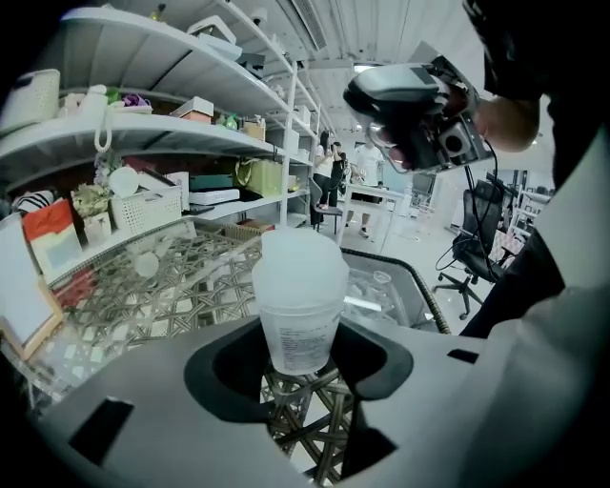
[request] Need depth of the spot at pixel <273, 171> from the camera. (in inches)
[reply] It's roughly 44.5 in from the lens.
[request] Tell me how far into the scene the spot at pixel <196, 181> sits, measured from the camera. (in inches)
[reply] That's 25.7 in.
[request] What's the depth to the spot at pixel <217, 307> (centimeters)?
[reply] Roughly 14.9 cm from the viewpoint.
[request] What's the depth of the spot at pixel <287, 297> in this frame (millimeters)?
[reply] Around 66 mm.
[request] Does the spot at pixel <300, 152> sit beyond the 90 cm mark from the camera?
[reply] Yes
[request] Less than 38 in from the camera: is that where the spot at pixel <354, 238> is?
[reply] No
